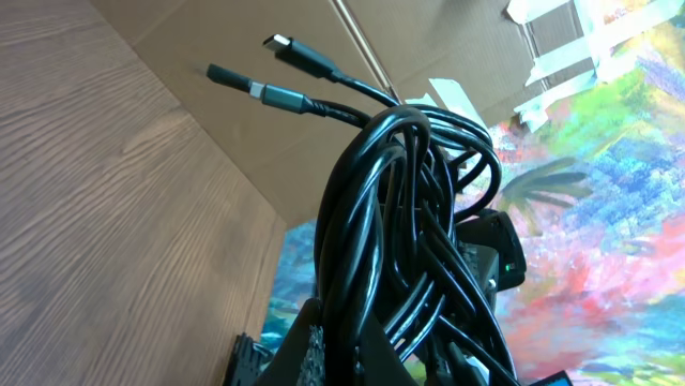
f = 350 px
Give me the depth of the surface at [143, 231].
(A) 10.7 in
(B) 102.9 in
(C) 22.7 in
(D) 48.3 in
(C) 22.7 in
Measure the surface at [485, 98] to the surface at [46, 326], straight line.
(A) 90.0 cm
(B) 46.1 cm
(A) 90.0 cm
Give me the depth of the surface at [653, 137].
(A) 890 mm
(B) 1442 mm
(A) 890 mm
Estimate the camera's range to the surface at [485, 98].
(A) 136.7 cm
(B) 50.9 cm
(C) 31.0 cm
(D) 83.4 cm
(D) 83.4 cm
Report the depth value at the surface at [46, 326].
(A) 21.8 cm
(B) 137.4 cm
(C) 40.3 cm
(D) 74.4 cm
(C) 40.3 cm
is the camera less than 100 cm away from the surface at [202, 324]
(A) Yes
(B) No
(A) Yes
